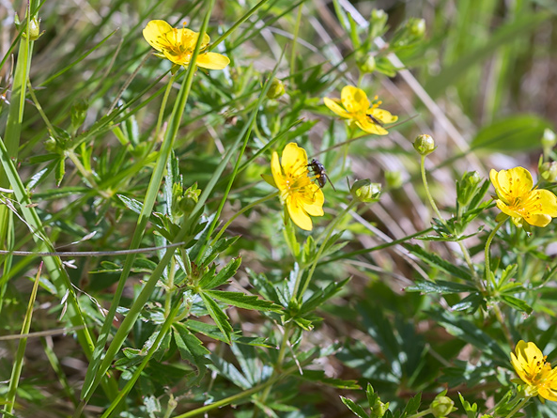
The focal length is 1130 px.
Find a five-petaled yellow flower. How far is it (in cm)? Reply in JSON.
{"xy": [297, 186], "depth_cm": 14.5}
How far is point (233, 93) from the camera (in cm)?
16.7
